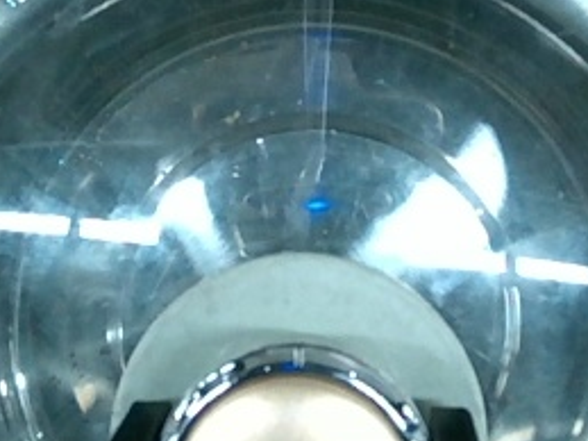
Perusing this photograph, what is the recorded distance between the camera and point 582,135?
181mm

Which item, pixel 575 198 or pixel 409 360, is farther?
pixel 575 198

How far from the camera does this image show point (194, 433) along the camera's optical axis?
0.445ft

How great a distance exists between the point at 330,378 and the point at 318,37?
0.264 ft

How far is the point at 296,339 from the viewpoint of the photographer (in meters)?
0.15

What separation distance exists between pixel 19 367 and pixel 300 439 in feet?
0.30

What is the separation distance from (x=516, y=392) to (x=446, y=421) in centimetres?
4.0

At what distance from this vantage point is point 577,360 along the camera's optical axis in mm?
189

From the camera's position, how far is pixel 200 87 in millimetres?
191

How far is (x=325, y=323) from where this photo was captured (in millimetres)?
152

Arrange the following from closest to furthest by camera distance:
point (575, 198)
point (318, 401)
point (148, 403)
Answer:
point (318, 401), point (148, 403), point (575, 198)

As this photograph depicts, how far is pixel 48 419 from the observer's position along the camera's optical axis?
0.20 m

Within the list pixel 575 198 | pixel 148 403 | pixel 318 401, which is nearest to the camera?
pixel 318 401

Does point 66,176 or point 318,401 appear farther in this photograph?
point 66,176

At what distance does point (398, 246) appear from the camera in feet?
0.60

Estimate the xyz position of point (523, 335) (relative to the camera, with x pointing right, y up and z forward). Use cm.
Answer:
(4.9, -2.4, 18.8)

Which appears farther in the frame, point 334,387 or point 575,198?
point 575,198

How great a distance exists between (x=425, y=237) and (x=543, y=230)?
26 mm

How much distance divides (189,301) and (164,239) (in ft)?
0.12

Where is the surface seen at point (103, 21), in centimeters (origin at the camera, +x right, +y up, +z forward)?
(-4.0, 4.2, 18.7)

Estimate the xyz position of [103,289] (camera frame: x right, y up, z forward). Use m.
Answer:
(-0.041, -0.015, 0.197)

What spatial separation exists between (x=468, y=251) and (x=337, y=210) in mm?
29

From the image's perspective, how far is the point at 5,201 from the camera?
0.20 meters
